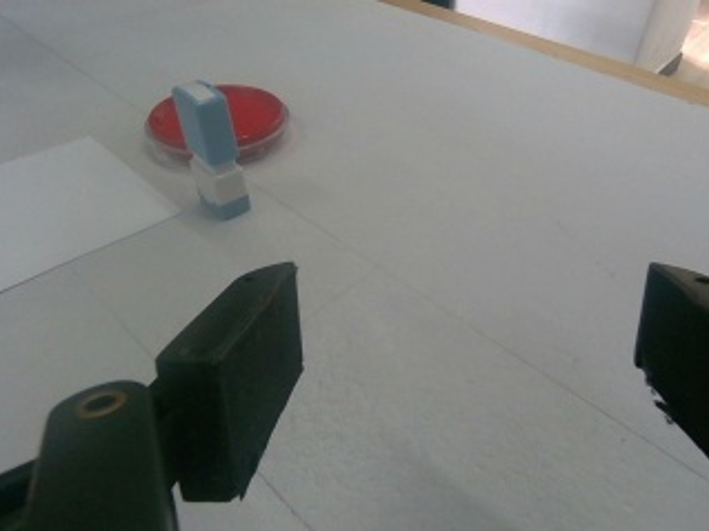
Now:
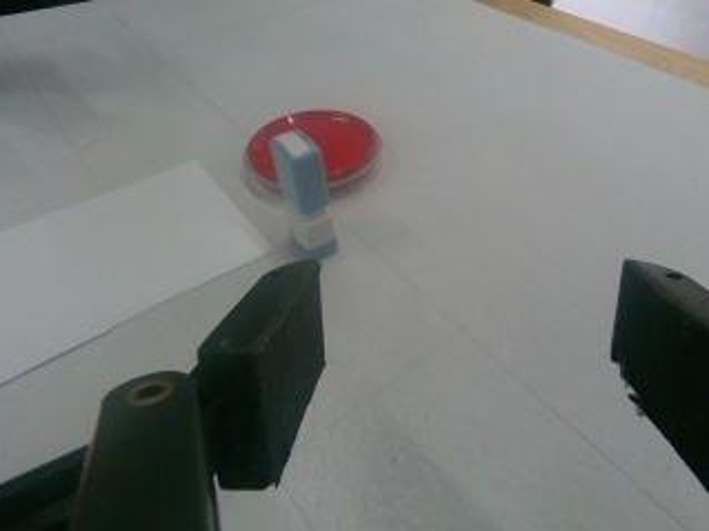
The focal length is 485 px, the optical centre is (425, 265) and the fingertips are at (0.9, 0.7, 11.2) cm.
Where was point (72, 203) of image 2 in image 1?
out of view
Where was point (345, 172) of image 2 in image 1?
[253, 137]
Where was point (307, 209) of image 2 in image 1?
[216, 160]
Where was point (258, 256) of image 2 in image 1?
[166, 218]
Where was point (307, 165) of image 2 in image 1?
[214, 112]
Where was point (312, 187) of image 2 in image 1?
[220, 137]
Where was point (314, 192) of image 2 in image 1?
[223, 142]
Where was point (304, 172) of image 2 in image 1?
[210, 119]
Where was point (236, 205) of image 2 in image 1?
[138, 174]
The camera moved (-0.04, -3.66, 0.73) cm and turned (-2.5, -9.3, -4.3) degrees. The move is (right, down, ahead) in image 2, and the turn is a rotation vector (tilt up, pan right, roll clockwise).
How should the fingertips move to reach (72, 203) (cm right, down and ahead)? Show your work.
In image 1: out of view, so can't triangulate
Depth ≈ 27.0 cm
Right of the camera ≈ -19.9 cm
Down from the camera ≈ -3.5 cm
Offset = (right, down, depth) - fingertips = (-19.9, -3.5, 27.0) - (0.9, 0.7, 11.2) = (-20.8, -4.2, 15.8) cm
Between the fingers? no
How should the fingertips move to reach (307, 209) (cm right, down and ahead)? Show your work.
In image 1: (216, 160)
Lens distortion: small
With the camera's turn undone = (216, 160) rotated by (2.5, 9.3, 4.3) degrees = (311, 132)
Shift in y = 132 - 209 = -77 px
Pixels from centre = 132 - 265 = -133 px
Depth = (focal length × move down - pixels from centre × move ahead) / shift = (485 × (-3.66) - (-133) × 0.73) / (-77) = (-1775.1 - (-97.09)) / (-77) = -1678.01 / (-77) = 21.8 cm
Right of the camera = (x - centre x) × depth / focal length = (307 - 425) × 21.8 / 485 = -5.3 cm
Down from the camera = (y - centre y) × depth / focal length = (209 - 265) × 21.8 / 485 = -2.5 cm
Offset = (right, down, depth) - fingertips = (-5.3, -2.5, 21.8) - (0.9, 0.7, 11.2) = (-6.2, -3.2, 10.6) cm
Between the fingers? no
